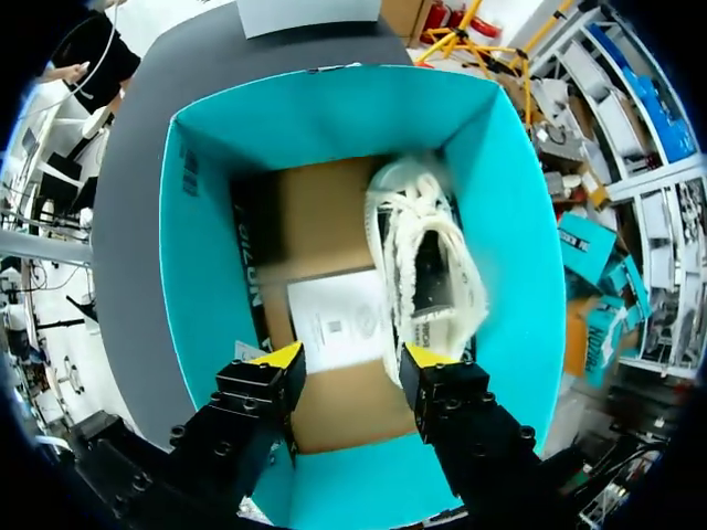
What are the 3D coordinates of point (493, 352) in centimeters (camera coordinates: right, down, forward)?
(15.7, 10.3, 21.9)

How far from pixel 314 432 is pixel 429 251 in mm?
270

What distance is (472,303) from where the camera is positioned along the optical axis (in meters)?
0.180

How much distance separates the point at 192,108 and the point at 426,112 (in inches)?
8.24

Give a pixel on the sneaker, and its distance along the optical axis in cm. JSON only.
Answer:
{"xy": [425, 266], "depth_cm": 20.9}

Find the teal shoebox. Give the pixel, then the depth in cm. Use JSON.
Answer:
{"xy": [200, 277], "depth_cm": 14.5}

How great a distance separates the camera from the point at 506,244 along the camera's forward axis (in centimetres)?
19.3

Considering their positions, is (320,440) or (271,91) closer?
(271,91)

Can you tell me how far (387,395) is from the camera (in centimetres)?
26.2

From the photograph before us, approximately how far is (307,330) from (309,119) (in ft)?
0.731

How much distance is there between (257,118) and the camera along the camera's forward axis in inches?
6.12

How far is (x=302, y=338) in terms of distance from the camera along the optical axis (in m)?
0.259

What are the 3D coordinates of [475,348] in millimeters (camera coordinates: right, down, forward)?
(149, 107, 251)

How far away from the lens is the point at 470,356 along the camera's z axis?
10.10 inches

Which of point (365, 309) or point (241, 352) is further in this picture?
point (365, 309)

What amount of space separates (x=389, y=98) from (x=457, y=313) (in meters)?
0.201

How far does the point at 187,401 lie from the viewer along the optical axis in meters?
0.239

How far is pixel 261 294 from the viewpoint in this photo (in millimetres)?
255

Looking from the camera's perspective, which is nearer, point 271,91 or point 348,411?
point 271,91

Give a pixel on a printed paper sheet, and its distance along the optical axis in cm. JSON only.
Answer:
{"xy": [337, 320], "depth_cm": 26.4}
